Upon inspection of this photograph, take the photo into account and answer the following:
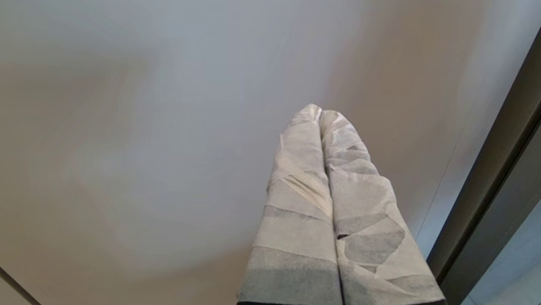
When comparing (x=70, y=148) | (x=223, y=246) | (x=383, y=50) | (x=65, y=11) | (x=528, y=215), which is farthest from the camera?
(x=528, y=215)

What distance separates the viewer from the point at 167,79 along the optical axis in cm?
23.3

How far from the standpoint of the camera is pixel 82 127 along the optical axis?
229 mm

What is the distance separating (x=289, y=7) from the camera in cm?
23.8

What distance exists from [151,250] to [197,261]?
6.0 centimetres

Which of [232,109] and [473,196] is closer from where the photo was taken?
[232,109]

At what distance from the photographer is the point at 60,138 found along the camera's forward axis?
228mm

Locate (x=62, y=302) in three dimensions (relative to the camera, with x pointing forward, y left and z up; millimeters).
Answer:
(329, 169, -122)

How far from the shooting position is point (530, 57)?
45.7cm

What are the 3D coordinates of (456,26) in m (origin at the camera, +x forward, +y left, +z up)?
(0.328, -0.158, 0.107)

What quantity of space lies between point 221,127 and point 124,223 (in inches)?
4.13

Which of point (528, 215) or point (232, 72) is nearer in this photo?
point (232, 72)

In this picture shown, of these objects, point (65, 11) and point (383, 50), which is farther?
point (383, 50)

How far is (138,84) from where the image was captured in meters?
0.227

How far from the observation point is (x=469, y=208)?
2.119 feet

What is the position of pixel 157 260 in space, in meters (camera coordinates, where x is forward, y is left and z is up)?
(0.353, 0.099, -0.095)

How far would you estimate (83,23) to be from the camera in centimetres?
19.2

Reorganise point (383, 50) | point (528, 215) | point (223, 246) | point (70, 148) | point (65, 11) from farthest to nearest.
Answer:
point (528, 215) → point (223, 246) → point (383, 50) → point (70, 148) → point (65, 11)

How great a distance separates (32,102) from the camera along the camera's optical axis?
206 millimetres

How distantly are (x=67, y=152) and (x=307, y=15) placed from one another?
0.167 metres

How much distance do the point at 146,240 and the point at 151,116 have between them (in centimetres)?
12.6

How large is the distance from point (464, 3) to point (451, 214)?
1.571ft

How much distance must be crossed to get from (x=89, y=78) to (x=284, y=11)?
11.7 centimetres
